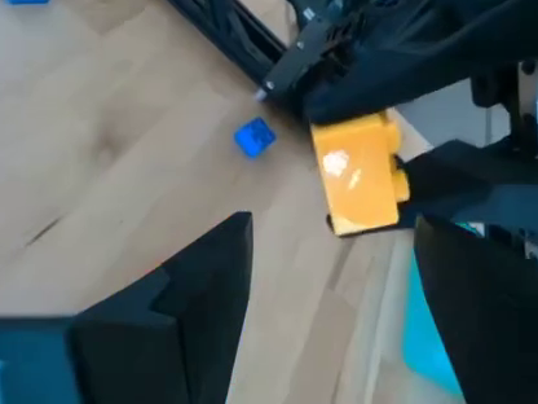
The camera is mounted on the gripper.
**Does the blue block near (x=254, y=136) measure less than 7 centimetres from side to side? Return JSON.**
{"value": true}

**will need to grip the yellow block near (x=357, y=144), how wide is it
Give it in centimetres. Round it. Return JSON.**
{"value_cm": 2}

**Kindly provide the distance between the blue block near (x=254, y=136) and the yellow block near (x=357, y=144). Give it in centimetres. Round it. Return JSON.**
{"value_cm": 33}

